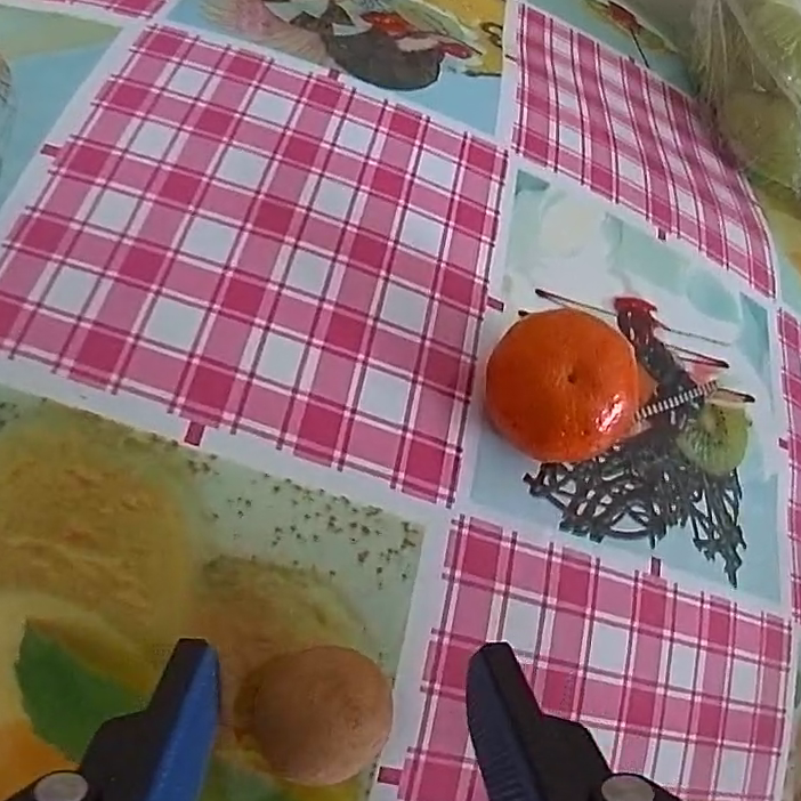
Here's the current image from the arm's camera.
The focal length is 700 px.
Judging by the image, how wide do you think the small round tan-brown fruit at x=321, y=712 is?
approx. 0.025 m
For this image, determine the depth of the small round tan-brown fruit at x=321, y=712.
approx. 0.118 m
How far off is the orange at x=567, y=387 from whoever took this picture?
approx. 0.151 m
